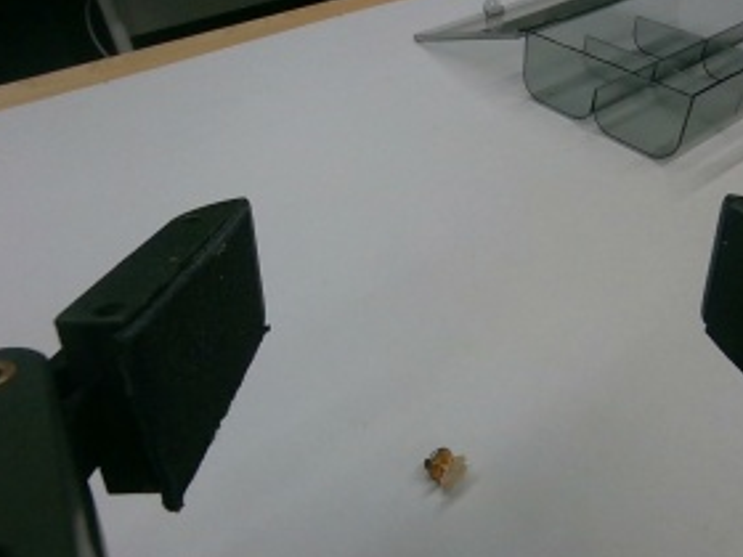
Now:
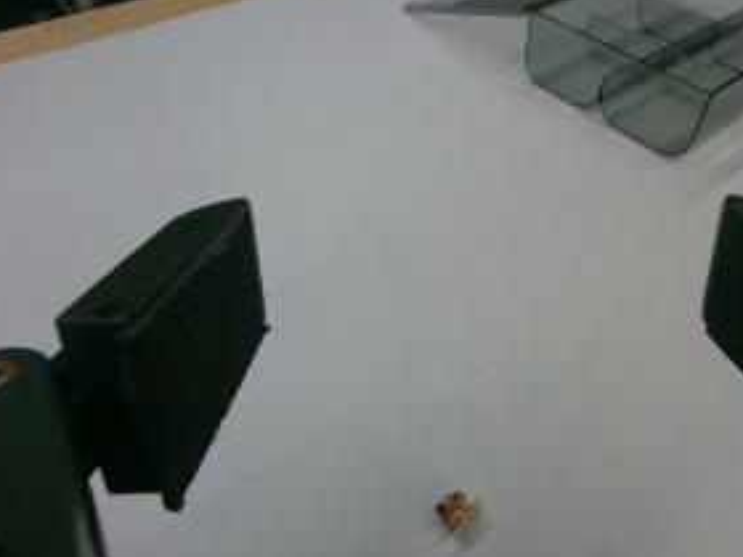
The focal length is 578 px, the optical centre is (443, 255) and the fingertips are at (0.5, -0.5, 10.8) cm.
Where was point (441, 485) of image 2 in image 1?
[430, 445]
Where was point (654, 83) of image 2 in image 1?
[647, 95]
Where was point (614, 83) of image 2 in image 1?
[606, 94]
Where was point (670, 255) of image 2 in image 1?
[659, 247]
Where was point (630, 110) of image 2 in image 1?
[623, 119]
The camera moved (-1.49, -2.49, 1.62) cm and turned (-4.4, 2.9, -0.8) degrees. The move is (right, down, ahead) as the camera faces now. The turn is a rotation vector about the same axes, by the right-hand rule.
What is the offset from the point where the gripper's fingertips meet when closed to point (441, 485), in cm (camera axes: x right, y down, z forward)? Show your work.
In image 1: (430, 445)
Lens distortion: small
Corrected for the turn = (430, 445) rotated by (4.4, -2.9, 0.8) degrees = (399, 397)
Parallax in y = 397 - 485 = -88 px
Pixels from centre = 397 - 255 = 142 px
Depth = (focal length * move down - pixels from centre * move ahead) / parallax = (578 * (-2.49) - 142 * 1.62) / (-88) = (-1439.22 - 230.04) / (-88) = -1669.26 / (-88) = 19.0 cm
Right of the camera = (x - centre x) * depth / focal length = (441 - 443) * 19.0 / 578 = -0.1 cm
Down from the camera = (y - centre y) * depth / focal length = (485 - 255) * 19.0 / 578 = 7.6 cm
From the fingertips = (right, down, depth) - fingertips = (-0.1, 7.6, 19.0) - (0.5, -0.5, 10.8) = (-0.6, 8.1, 8.2) cm
If I closed now, would that point be between the fingertips? no
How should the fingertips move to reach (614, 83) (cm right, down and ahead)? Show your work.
In image 1: (606, 94)
Lens distortion: small
Corrected for the turn = (606, 94) rotated by (4.4, -2.9, 0.8) degrees = (581, 50)
Parallax in x = 581 - 614 = -33 px
Pixels from centre = 581 - 443 = 138 px
Depth = (focal length * move right - pixels from centre * move ahead) / parallax = (578 * (-1.49) - 138 * 1.62) / (-33) = (-861.22 - 223.56) / (-33) = -1084.78 / (-33) = 32.9 cm
Right of the camera = (x - centre x) * depth / focal length = (614 - 443) * 32.9 / 578 = 9.7 cm
Down from the camera = (y - centre y) * depth / focal length = (83 - 255) * 32.9 / 578 = -9.8 cm
From the fingertips = (right, down, depth) - fingertips = (9.7, -9.8, 32.9) - (0.5, -0.5, 10.8) = (9.2, -9.3, 22.1) cm
If I closed now, would that point be between the fingertips? no
